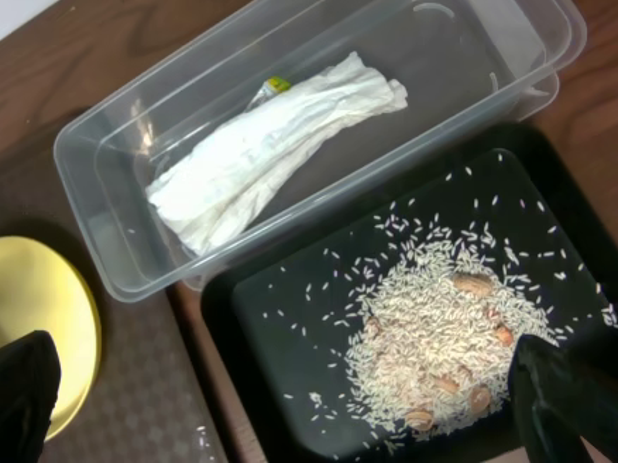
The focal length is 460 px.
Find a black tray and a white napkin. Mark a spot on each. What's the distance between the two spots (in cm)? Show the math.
Black tray: pixel (277, 359), depth ≈ 36.5 cm
White napkin: pixel (212, 194), depth ≈ 34.9 cm
Offset across the image ≈ 14.0 cm
Depth offset = 36.5 - 34.9 = 1.6 cm
Straight-line distance = √(offset across the image² + depth offset²) = √(14.0² + 1.6²) = 14.1 cm
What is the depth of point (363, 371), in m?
0.345
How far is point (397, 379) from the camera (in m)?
0.338
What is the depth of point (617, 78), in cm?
32.3
